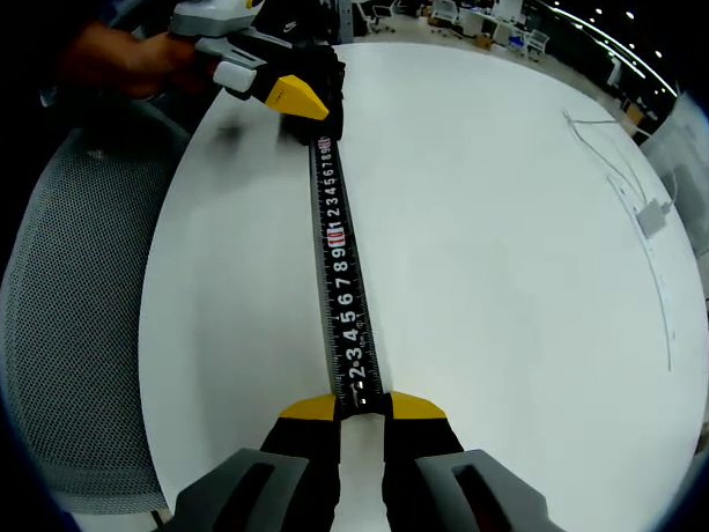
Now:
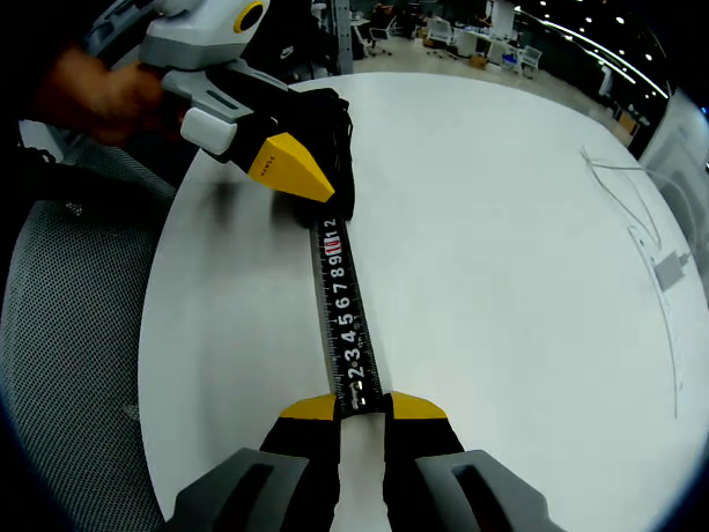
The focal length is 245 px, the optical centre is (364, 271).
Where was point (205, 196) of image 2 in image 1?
[215, 138]
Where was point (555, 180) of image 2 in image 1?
[531, 129]
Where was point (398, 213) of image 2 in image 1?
[380, 139]
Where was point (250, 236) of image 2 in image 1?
[256, 160]
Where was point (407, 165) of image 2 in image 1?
[392, 109]
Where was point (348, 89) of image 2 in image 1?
[347, 56]
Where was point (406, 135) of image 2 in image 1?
[393, 88]
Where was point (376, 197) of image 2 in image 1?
[363, 129]
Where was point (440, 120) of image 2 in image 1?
[425, 79]
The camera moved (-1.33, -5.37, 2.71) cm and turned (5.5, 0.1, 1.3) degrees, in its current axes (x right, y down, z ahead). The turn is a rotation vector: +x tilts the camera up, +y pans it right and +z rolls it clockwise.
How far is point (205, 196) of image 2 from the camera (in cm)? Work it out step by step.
Same point in image 1: (215, 138)
Lens distortion: too large to triangulate
Estimated depth ≈ 20.2 cm
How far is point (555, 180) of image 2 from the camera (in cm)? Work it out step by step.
Same point in image 1: (531, 129)
Lens distortion: too large to triangulate
Estimated depth ≈ 19.1 cm
